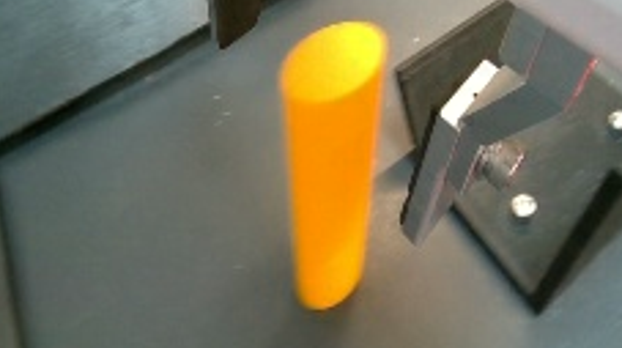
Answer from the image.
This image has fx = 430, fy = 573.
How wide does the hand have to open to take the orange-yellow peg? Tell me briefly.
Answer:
3 cm
